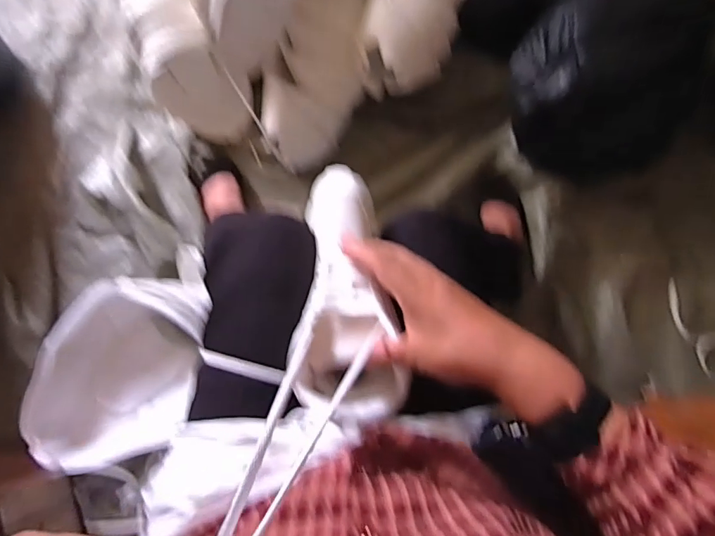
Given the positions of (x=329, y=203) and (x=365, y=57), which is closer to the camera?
(x=329, y=203)

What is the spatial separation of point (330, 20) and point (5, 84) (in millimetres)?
667

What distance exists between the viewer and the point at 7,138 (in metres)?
0.963

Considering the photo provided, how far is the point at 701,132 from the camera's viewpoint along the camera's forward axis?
928 millimetres

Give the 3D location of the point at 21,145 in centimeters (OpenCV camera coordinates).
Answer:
(-67.1, -24.4, 96.7)

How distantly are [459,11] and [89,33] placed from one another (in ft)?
2.600

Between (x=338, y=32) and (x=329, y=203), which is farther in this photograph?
(x=338, y=32)

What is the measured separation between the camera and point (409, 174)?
97.3cm

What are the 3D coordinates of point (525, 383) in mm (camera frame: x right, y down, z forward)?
(120, 83, 345)

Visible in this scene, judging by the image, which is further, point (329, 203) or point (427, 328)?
point (329, 203)

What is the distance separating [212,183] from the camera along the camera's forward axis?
0.909 m

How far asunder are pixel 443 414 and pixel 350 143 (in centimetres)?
68.6

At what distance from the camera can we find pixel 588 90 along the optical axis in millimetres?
986

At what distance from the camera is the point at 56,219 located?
951 millimetres

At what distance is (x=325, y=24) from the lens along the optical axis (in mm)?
1022

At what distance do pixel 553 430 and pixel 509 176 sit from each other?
0.704 m

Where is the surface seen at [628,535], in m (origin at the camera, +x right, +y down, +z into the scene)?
(0.181, 0.179, 0.323)

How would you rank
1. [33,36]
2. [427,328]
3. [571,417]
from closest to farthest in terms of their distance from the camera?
[571,417] → [427,328] → [33,36]

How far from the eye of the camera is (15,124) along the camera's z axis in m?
0.973

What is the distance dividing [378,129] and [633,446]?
2.636 feet

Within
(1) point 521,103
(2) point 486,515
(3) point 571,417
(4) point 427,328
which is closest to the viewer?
(2) point 486,515

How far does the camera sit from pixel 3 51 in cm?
96.4

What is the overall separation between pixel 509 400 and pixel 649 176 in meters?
0.806
